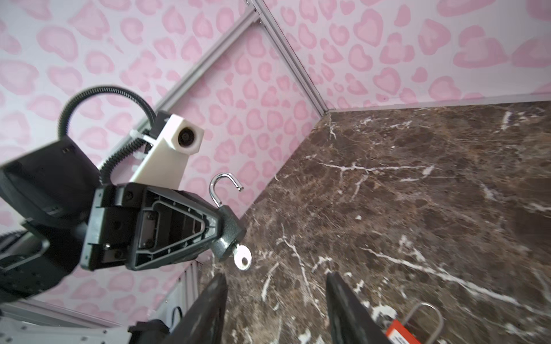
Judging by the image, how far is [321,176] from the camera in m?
0.53

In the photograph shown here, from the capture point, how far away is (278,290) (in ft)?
1.30

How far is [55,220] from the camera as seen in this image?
188 mm

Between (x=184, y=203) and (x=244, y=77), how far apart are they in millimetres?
589

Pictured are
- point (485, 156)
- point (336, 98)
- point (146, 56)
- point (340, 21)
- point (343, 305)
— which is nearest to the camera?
point (343, 305)

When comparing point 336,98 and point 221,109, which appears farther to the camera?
point 336,98

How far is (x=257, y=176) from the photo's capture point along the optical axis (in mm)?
751

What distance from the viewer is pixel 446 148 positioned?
350 millimetres

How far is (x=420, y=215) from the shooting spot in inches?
12.24

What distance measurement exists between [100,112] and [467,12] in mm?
815

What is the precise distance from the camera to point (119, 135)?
0.55 metres

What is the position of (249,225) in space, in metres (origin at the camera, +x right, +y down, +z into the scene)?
(-0.082, 0.158, 0.612)

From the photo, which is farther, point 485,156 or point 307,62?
point 307,62

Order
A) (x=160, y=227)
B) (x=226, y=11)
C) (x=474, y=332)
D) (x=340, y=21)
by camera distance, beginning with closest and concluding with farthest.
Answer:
(x=160, y=227) < (x=474, y=332) < (x=340, y=21) < (x=226, y=11)

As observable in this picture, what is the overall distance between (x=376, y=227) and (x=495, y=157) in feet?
0.65

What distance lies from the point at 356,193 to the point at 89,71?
2.350 feet

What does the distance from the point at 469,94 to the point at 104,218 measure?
0.60m

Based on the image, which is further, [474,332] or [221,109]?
[221,109]

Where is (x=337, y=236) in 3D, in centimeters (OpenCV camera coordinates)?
(12.3, 12.0, 38.5)

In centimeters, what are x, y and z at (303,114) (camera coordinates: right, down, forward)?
(11.2, -21.4, 77.8)

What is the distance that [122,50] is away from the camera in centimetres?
51.4

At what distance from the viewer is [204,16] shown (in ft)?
1.88

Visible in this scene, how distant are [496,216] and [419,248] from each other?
9.8cm
